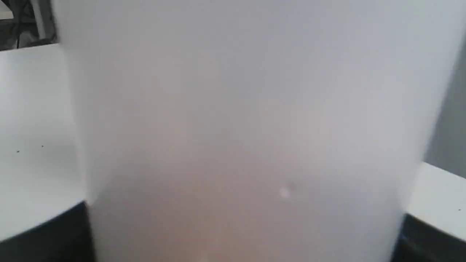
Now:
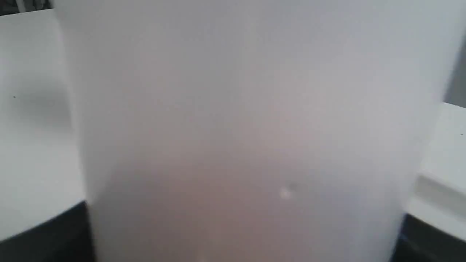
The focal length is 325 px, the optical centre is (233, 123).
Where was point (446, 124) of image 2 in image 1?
[440, 193]
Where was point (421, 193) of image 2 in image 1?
out of view
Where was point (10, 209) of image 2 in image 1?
out of view
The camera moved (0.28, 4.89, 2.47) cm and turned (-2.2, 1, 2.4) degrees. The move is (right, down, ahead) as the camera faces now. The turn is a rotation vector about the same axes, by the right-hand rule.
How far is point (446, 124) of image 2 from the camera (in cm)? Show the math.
In image 1: (440, 193)
Lens distortion: small
With the camera's turn undone = (440, 193) rotated by (2.2, -1, -2.4) degrees = (433, 171)
Disparity in y = 171 − 124 = 47 px
Pixels from centre = 171 − 123 = 48 px
Depth = (focal length × move down − pixels from centre × move ahead) ÷ disparity = (325 × 4.89 − 48 × 2.47) ÷ 47 = (1589.25 − 118.56) ÷ 47 = 1470.69 ÷ 47 = 31.3 cm
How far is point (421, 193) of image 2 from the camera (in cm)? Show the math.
In image 1: out of view, so can't triangulate
Depth by eye ≈ 22.3 cm
